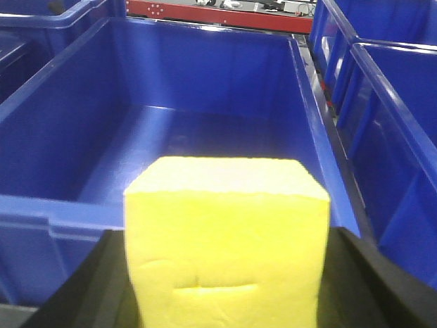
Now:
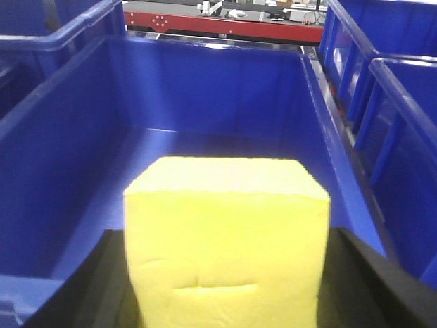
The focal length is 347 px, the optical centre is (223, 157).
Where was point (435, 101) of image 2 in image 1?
[410, 83]
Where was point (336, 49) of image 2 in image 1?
[324, 38]
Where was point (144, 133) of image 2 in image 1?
[143, 110]
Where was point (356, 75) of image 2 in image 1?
[340, 60]
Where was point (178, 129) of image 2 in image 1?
[175, 107]
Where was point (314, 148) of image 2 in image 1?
[297, 119]
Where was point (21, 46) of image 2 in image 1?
[33, 24]
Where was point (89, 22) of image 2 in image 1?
[94, 4]
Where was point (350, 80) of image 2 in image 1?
[336, 65]
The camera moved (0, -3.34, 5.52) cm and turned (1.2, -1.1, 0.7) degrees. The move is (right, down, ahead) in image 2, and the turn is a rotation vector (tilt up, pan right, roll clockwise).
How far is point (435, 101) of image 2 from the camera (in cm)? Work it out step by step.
Match in image 1: (410, 83)
Lens distortion: small
With the camera's turn undone = (410, 83) rotated by (-1.2, 1.1, -0.7) degrees = (417, 87)
Parallax in x = 417 - 435 = -18 px
Pixels from centre = 417 - 223 = 194 px
Depth = (focal length · move right - pixels from centre · move ahead) / parallax = (347 · 0 - 194 · 5.52) / (-18) = (0 - 1070.88) / (-18) = -1070.88 / (-18) = 59.5 cm
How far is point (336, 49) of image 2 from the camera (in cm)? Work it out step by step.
Match in image 1: (324, 38)
Lens distortion: small
With the camera's turn undone = (324, 38) rotated by (-1.2, 1.1, -0.7) degrees = (329, 44)
Parallax in x = 329 - 336 = -7 px, too small to triangulate
Estimated depth ≈ 88.4 cm
